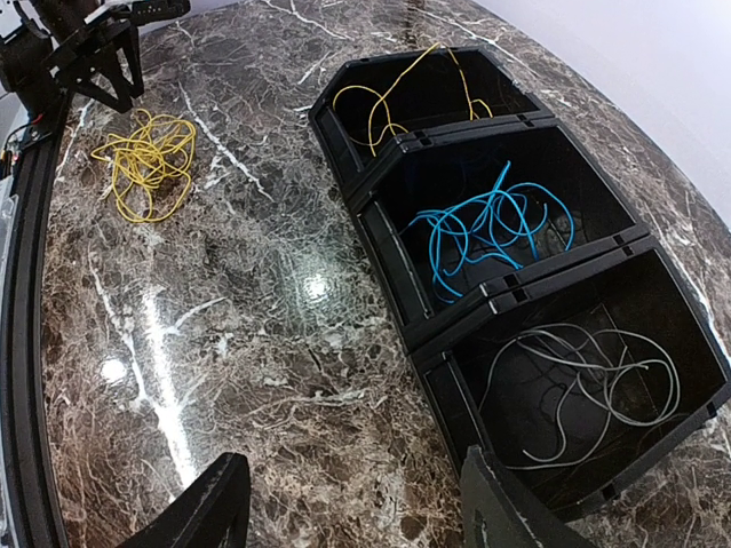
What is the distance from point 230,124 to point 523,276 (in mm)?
336

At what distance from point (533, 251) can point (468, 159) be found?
0.295ft

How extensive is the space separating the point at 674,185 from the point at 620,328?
0.781ft

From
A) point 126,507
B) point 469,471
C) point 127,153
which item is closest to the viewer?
point 469,471

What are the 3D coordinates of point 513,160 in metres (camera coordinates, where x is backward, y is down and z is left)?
(-0.285, -0.088, -0.116)

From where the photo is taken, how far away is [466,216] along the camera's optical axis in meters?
0.306

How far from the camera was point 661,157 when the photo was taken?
0.375 metres

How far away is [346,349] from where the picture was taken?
26.2cm

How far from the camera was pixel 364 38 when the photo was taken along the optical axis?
0.482m

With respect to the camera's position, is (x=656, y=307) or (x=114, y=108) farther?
(x=114, y=108)

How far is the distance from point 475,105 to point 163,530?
1.332ft

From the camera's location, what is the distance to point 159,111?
0.406 m

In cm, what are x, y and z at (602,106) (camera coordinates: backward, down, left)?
(-41.7, -21.7, -31.1)

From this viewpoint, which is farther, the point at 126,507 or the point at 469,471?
the point at 126,507

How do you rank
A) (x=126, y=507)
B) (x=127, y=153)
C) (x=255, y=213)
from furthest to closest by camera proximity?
(x=127, y=153) → (x=255, y=213) → (x=126, y=507)

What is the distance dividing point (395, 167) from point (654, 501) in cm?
30.8

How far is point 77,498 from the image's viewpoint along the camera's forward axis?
0.196 meters

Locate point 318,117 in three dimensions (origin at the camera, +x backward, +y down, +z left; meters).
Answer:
(-0.333, -0.141, 0.042)

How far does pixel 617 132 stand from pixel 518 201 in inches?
8.88

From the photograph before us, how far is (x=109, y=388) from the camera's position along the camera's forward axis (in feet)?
0.791

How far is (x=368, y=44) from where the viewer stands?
0.474 m

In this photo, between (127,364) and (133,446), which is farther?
(127,364)

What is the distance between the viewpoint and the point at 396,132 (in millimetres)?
370
